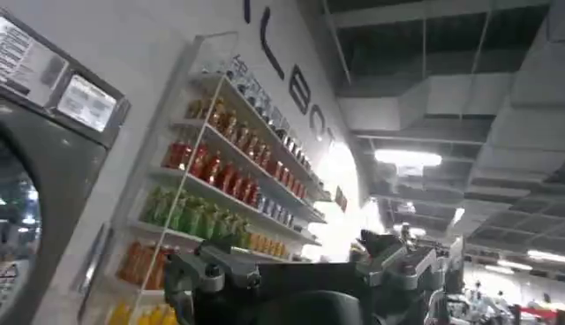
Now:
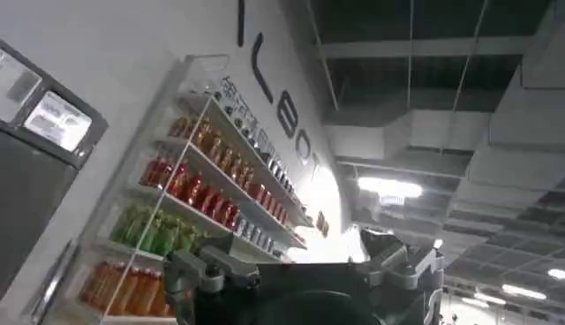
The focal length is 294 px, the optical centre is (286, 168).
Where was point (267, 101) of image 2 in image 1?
[279, 77]
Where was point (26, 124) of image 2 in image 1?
[58, 107]
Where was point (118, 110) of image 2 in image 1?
[135, 96]
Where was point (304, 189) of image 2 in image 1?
[320, 164]
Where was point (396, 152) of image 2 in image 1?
[413, 121]
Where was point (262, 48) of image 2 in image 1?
[270, 22]
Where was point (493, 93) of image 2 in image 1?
[515, 51]
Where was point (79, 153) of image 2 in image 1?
[108, 133]
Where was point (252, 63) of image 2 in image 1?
[261, 39]
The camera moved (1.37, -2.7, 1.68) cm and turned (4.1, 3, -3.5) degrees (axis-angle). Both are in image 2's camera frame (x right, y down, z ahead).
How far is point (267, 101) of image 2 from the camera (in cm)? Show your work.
In image 1: (279, 77)
Lens distortion: small
Without the rotation = (279, 77) rotated by (-4.1, -3, 3.5) degrees = (269, 99)
Disparity in x = 269 - 267 = 2 px, too small to triangulate
Depth: about 310.3 cm
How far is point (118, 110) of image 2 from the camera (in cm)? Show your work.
In image 1: (135, 96)
Lens distortion: small
Without the rotation = (135, 96) rotated by (-4.1, -3, 3.5) degrees = (122, 107)
Disparity in x = 122 - 118 = 4 px, too small to triangulate
Depth: about 162.3 cm
